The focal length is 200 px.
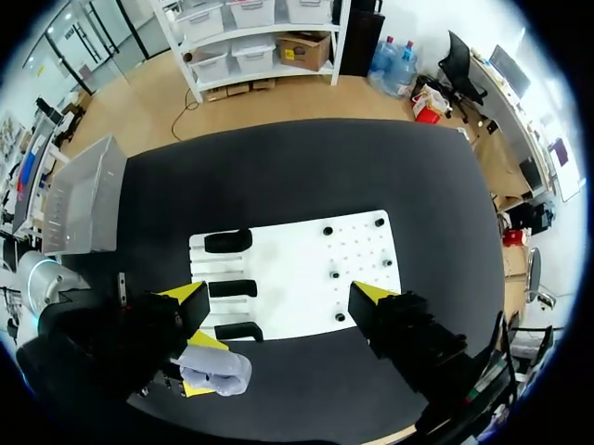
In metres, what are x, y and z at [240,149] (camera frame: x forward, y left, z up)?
(0.309, 0.075, 0.111)

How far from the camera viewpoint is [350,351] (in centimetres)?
21.9

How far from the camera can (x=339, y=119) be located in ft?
1.065

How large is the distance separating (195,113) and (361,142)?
1501 millimetres

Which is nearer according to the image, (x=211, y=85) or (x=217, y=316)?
(x=217, y=316)

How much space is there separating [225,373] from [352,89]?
1.815m

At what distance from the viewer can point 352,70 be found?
1.333 m

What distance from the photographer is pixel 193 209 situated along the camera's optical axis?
0.930 ft

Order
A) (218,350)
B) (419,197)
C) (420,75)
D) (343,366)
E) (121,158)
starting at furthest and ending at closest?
(420,75), (121,158), (419,197), (343,366), (218,350)

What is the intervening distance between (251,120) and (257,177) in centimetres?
116.3

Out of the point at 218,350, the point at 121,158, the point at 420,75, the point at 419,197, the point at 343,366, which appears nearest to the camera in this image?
the point at 218,350

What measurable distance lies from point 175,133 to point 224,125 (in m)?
0.418

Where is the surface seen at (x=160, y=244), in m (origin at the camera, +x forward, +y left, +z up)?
(0.270, 0.203, -0.046)

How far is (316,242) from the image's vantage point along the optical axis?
259mm

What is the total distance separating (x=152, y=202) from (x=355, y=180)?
0.344 meters

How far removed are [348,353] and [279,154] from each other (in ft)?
1.057

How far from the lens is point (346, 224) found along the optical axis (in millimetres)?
264

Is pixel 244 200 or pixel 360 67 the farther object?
pixel 360 67

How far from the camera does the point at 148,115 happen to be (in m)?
1.359

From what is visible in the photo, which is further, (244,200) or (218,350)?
(244,200)

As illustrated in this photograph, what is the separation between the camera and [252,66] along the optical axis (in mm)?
1127

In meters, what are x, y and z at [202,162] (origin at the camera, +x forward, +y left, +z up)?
(0.306, 0.141, 0.092)

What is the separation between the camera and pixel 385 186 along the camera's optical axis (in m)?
0.284
